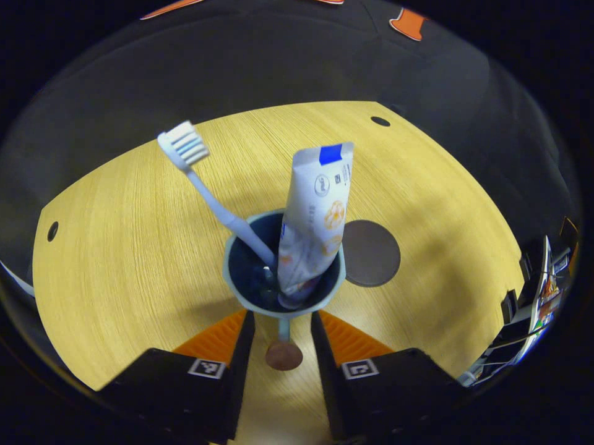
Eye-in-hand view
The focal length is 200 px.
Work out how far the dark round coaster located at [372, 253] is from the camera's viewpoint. ~24.0cm
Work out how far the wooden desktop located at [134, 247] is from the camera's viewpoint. ~19.8cm
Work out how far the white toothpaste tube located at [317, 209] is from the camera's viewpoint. ~9.6cm
